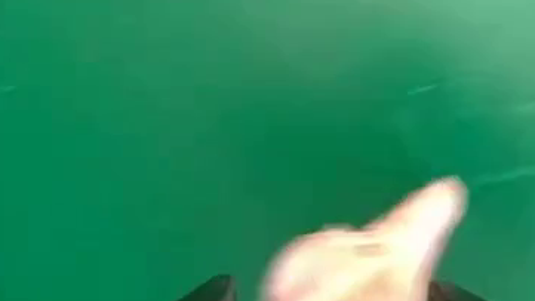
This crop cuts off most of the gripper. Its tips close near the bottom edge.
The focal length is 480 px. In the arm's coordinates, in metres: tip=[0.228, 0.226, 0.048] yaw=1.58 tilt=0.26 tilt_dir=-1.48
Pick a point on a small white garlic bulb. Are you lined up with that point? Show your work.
Small white garlic bulb: at (350, 275)
Where the gripper would land: (337, 289)
Offset right in the image: about 0.002 m
Offset up in the image: about 0.002 m
Image right, in the arm's axes = (cos(yaw), sin(yaw)) = (cos(1.58), sin(1.58)) = (-0.009, 1.000)
Image up, in the arm's axes = (-sin(yaw), cos(yaw)) = (-1.000, -0.009)
Move = offset right * image right + offset up * image up = 0.002 * (-0.009, 1.000) + 0.002 * (-1.000, -0.009) = (-0.002, 0.002) m
New position = tip + move = (0.228, 0.226) + (-0.002, 0.002) = (0.226, 0.228) m
Distance to move = sqrt((-0.002)^2 + 0.002^2) = 0.003 m
Lined up (within 0.02 m)? 0.003 < 0.02, so yes
